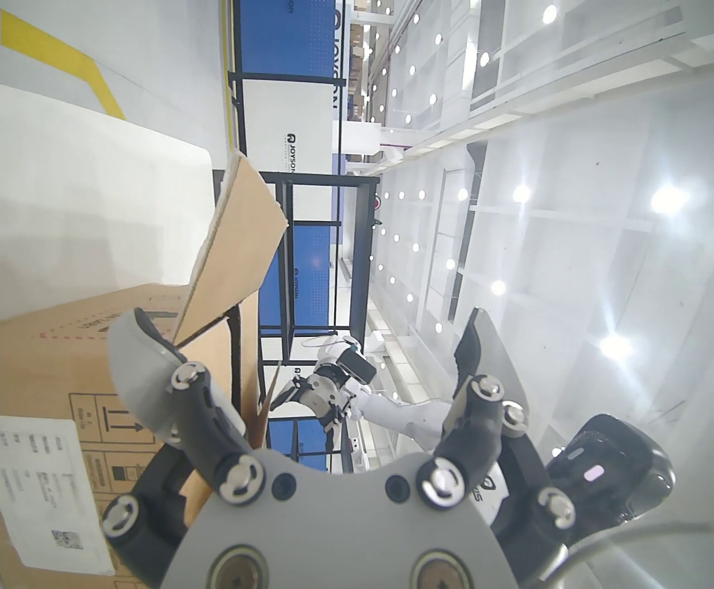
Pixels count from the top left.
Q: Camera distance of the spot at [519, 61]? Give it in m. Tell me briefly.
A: Looking through the camera, the spot at [519, 61] is about 3.46 meters away.
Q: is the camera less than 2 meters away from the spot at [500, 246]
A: no
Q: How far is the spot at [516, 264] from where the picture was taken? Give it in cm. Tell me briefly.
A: The spot at [516, 264] lies at roughly 436 centimeters from the camera.
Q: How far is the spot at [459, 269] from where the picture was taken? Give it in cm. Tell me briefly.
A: From where the picture was taken, the spot at [459, 269] is about 539 centimeters away.
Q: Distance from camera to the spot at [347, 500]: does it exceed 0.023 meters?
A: yes
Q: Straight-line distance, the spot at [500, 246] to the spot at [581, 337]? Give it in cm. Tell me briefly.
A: Measured in 3D, the distance from the spot at [500, 246] to the spot at [581, 337] is 185 centimeters.
